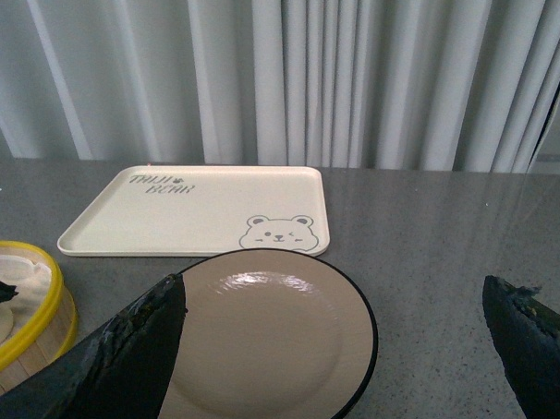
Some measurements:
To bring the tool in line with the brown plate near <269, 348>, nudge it left.
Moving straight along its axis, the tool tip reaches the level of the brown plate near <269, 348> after 16 centimeters.
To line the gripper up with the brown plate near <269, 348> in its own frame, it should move 3 centimeters to the left and 23 centimeters down.
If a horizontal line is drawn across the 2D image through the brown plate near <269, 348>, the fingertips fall above it.
